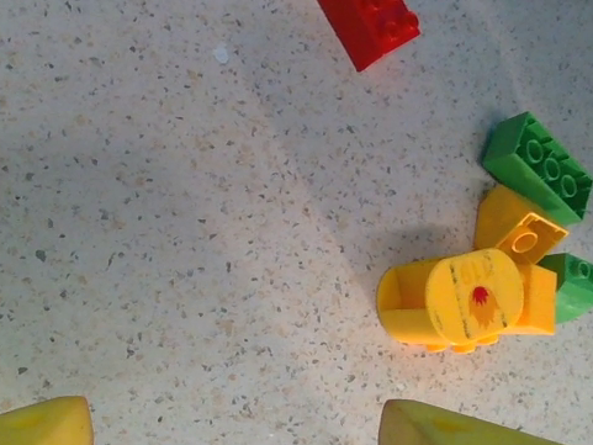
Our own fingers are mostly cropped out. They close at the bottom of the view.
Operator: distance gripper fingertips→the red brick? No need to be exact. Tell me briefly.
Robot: Something like 21 centimeters.
